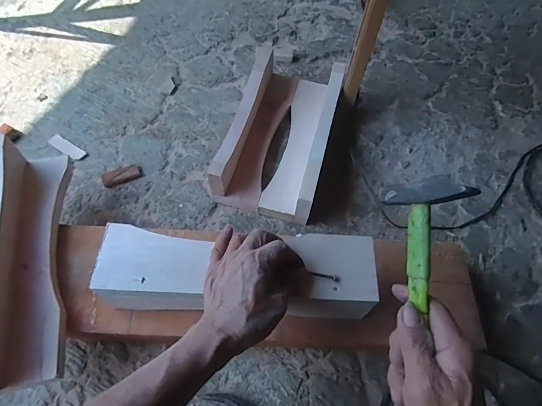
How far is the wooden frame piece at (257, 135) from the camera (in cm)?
68.3
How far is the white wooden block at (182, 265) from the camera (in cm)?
45.9
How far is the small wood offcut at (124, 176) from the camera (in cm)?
66.2
